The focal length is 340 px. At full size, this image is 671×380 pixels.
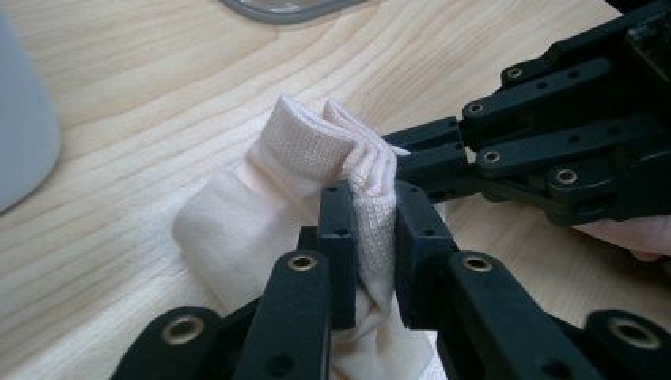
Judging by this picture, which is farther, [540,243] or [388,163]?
[540,243]

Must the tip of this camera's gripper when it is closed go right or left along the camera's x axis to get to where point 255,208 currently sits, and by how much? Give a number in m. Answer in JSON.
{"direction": "left", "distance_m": 0.033}

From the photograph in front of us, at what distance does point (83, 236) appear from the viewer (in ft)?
0.369

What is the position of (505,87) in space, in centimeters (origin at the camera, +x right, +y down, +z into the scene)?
(6.7, -4.0, 13.4)

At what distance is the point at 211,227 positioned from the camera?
95 mm

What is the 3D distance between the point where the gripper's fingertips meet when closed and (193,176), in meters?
0.069

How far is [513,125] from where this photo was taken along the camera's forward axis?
0.421 feet

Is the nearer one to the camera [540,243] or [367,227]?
[367,227]

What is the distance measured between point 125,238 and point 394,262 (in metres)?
0.090

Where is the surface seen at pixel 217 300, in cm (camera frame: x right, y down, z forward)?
(-3.5, 3.2, 10.1)

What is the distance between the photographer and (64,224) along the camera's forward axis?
11.2 centimetres

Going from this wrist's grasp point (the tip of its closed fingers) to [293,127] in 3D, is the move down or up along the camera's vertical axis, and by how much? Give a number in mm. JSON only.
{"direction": "up", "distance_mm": 26}

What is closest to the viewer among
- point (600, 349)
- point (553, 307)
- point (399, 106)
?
point (600, 349)

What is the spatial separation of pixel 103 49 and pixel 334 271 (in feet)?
0.485

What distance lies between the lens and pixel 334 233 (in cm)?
7.5

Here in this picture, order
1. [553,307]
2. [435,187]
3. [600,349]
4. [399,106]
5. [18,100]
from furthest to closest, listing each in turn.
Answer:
[399,106], [553,307], [435,187], [18,100], [600,349]

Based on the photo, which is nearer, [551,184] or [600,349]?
[600,349]

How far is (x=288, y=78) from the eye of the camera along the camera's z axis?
6.75 inches

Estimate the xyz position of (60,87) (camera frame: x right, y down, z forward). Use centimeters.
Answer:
(-10.9, -4.1, 13.5)

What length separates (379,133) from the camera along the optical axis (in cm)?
17.0

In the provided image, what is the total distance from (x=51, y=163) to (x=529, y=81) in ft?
0.561

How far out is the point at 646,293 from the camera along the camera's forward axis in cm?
17.0

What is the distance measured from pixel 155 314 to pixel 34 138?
0.064 meters

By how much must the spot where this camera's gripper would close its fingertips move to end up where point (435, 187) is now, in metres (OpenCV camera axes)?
(0.026, -0.009, 0.010)

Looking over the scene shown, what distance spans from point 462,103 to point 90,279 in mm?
195

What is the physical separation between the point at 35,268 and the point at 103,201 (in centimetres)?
2.7

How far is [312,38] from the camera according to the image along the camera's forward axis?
19.1cm
